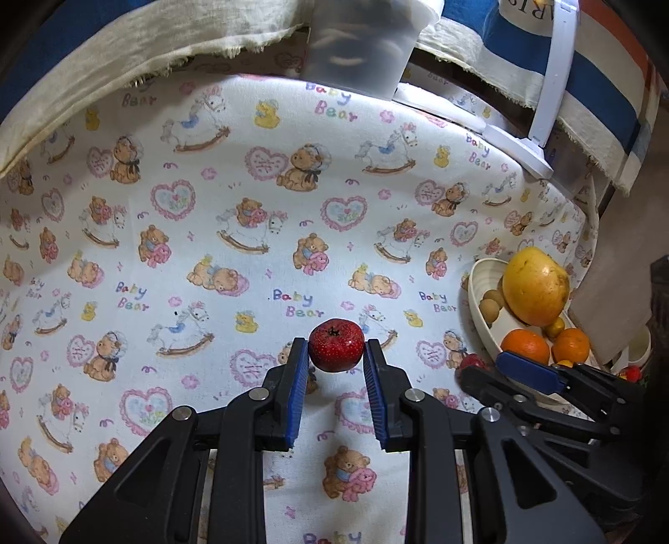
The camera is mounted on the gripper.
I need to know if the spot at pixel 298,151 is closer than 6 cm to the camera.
No.
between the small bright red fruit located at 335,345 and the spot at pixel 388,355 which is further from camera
spot at pixel 388,355
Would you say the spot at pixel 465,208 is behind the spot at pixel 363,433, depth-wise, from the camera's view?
Yes.
